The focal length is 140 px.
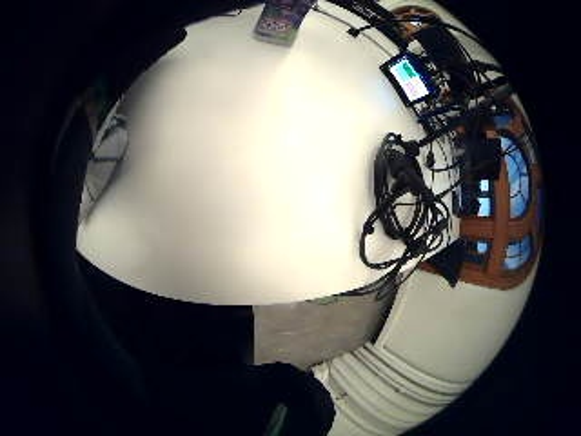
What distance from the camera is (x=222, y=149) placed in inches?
4.21

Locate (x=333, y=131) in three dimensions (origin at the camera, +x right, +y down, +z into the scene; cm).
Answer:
(4.4, -9.0, 14.0)

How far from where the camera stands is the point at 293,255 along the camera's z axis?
13.0cm

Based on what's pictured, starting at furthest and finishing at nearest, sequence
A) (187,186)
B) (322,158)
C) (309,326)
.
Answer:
(309,326) → (322,158) → (187,186)

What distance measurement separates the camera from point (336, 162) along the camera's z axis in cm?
14.0

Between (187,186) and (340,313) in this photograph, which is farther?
(340,313)

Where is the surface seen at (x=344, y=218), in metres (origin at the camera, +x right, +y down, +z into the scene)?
(0.053, 0.010, 0.143)

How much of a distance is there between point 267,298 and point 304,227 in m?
0.084

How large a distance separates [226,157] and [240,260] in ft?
0.306

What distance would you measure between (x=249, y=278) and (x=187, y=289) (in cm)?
6.7

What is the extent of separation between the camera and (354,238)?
152 millimetres

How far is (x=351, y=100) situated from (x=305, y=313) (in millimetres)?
1076

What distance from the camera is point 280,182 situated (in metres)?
0.123

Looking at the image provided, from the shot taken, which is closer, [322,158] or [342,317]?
[322,158]

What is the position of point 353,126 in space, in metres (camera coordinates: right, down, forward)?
(0.074, -0.107, 0.150)

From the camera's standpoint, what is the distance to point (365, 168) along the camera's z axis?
153mm

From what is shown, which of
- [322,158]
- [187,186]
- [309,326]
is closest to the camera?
[187,186]

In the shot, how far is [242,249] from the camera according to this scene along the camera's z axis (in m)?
0.114

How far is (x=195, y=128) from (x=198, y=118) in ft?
0.034

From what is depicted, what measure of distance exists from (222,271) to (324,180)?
0.429ft

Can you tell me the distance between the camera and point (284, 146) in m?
0.124

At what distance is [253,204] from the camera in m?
0.116
